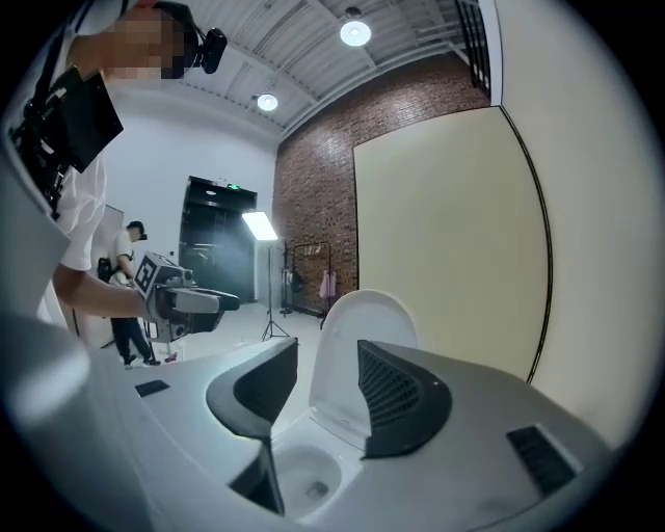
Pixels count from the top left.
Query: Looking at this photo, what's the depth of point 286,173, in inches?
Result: approximately 163.6 inches
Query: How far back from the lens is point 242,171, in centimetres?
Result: approximately 385.7 centimetres
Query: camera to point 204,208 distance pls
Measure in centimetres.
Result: approximately 324.5 centimetres
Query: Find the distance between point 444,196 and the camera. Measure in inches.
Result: approximately 22.1 inches
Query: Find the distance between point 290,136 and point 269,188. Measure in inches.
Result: approximately 71.8 inches
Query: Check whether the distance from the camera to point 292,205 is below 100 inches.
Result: no
